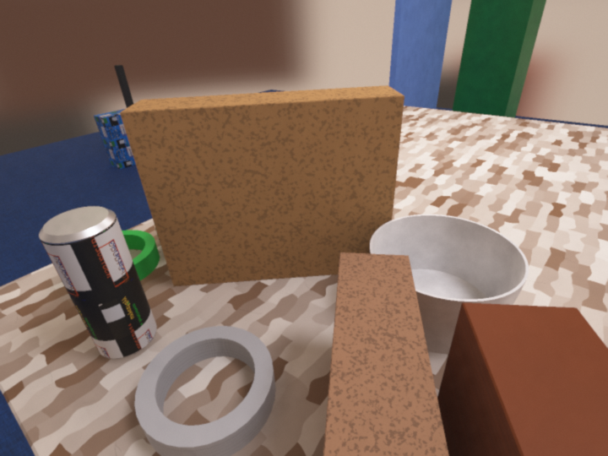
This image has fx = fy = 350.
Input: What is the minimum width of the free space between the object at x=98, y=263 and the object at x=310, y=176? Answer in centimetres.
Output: 5.1
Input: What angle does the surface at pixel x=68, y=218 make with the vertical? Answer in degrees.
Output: 90
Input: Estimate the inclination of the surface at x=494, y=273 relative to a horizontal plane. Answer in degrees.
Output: 82
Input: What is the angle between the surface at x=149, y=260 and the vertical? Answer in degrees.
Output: 1
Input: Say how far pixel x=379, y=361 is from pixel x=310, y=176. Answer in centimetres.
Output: 20.4
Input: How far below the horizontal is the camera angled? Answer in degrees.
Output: 31
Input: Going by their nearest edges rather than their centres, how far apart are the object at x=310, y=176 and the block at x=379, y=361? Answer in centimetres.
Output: 10.2
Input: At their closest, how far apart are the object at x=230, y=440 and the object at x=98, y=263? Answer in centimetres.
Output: 3.5
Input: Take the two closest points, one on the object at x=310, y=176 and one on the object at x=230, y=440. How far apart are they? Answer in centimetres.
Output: 8.9
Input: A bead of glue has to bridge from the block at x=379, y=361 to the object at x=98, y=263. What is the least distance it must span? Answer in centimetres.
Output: 17.6
